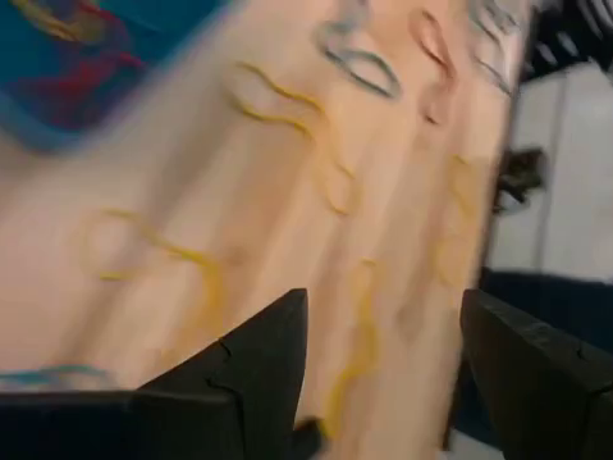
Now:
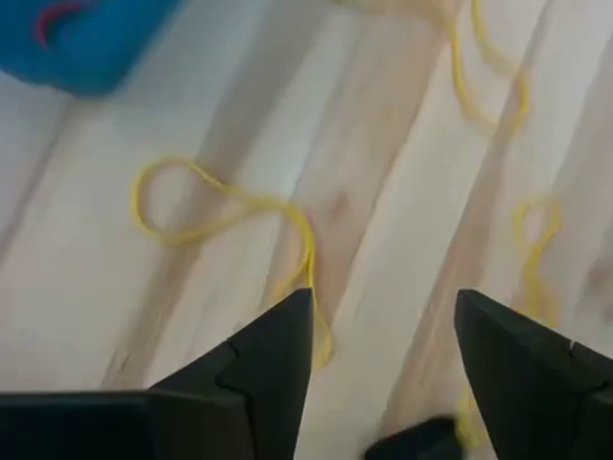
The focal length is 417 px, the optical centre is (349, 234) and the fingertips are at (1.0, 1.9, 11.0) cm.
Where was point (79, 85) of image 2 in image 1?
[60, 146]
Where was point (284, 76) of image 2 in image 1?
[205, 157]
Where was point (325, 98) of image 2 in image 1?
[232, 177]
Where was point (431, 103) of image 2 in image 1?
[301, 190]
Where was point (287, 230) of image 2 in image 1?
[197, 273]
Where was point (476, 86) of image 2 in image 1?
[329, 183]
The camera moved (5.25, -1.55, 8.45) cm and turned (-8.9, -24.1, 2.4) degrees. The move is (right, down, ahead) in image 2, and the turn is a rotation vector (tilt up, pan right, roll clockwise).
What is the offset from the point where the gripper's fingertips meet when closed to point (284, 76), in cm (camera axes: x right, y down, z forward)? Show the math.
In image 1: (205, 157)
Lens distortion: small
Without the rotation = (205, 157) rotated by (8.9, 24.1, -2.4) degrees = (380, 95)
Parallax in x = 380 - 284 = 96 px
Pixels from centre = 380 - 349 = 31 px
Depth = (focal length * move right - pixels from centre * move ahead) / parallax = (417 * 5.25 - 31 * 8.45) / 96 = (2189.25 - 261.95) / 96 = 1927.3 / 96 = 20.1 cm
Right of the camera = (x - centre x) * depth / focal length = (284 - 349) * 20.1 / 417 = -3.1 cm
Down from the camera = (y - centre y) * depth / focal length = (76 - 234) * 20.1 / 417 = -7.6 cm
From the fingertips = (right, down, depth) - fingertips = (-3.1, -7.6, 20.1) - (1.0, 1.9, 11.0) = (-4.1, -9.5, 9.1) cm
Between the fingers? no
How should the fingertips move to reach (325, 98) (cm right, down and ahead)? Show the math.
In image 1: (232, 177)
Lens distortion: small
Without the rotation = (232, 177) rotated by (8.9, 24.1, -2.4) degrees = (407, 112)
Parallax in x = 407 - 325 = 82 px
Pixels from centre = 407 - 349 = 58 px
Depth = (focal length * move right - pixels from centre * move ahead) / parallax = (417 * 5.25 - 58 * 8.45) / 82 = (2189.25 - 490.1) / 82 = 1699.15 / 82 = 20.7 cm
Right of the camera = (x - centre x) * depth / focal length = (325 - 349) * 20.7 / 417 = -1.2 cm
Down from the camera = (y - centre y) * depth / focal length = (98 - 234) * 20.7 / 417 = -6.8 cm
From the fingertips = (right, down, depth) - fingertips = (-1.2, -6.8, 20.7) - (1.0, 1.9, 11.0) = (-2.2, -8.7, 9.7) cm
Between the fingers? no
